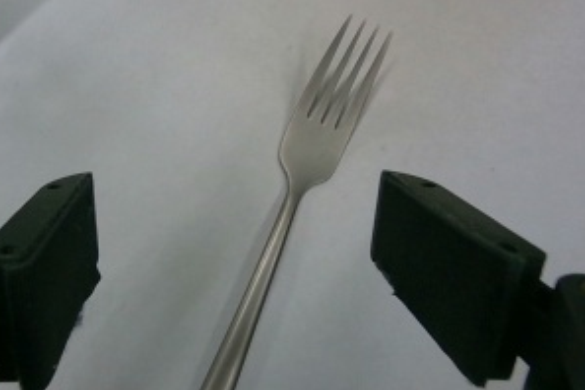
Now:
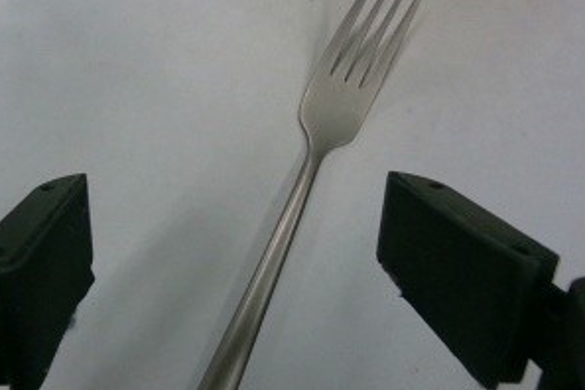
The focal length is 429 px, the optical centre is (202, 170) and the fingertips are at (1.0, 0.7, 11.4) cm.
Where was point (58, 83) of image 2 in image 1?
[53, 129]
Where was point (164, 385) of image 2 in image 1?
out of view
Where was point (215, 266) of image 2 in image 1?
[202, 301]
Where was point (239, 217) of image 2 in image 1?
[224, 254]
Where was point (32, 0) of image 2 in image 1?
[29, 52]
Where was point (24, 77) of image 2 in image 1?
[21, 124]
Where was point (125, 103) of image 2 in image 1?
[115, 146]
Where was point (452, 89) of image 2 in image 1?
[422, 128]
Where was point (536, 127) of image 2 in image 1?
[503, 162]
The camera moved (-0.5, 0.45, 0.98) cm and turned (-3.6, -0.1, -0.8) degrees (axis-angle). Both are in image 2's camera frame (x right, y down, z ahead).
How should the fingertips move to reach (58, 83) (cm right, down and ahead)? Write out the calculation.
Match in image 1: (53, 129)
Lens distortion: small
With the camera's turn undone = (53, 129) rotated by (3.6, 0.1, 0.8) degrees = (53, 100)
Shift in y = 100 - 83 = 17 px
Pixels from centre = 100 - 170 = -70 px
Depth = (focal length * move down - pixels from centre * move ahead) / shift = (429 * 0.45 - (-70) * 0.98) / 17 = (193.05 - (-68.6)) / 17 = 261.65 / 17 = 15.4 cm
Right of the camera = (x - centre x) * depth / focal length = (58 - 202) * 15.4 / 429 = -5.2 cm
Down from the camera = (y - centre y) * depth / focal length = (83 - 170) * 15.4 / 429 = -3.1 cm
From the fingertips = (right, down, depth) - fingertips = (-5.2, -3.1, 15.4) - (1.0, 0.7, 11.4) = (-6.2, -3.8, 4.0) cm
Between the fingers? no
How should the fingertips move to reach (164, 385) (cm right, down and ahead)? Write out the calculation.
Match in image 1: out of view, so can't triangulate
Depth ≈ 13.5 cm
Right of the camera = (x - centre x) * depth / focal length = (164 - 202) * 13.5 / 429 = -1.2 cm
Down from the camera = (y - centre y) * depth / focal length = (385 - 170) * 13.5 / 429 = 6.8 cm
From the fingertips = (right, down, depth) - fingertips = (-1.2, 6.8, 13.5) - (1.0, 0.7, 11.4) = (-2.2, 6.1, 2.1) cm
Between the fingers? no
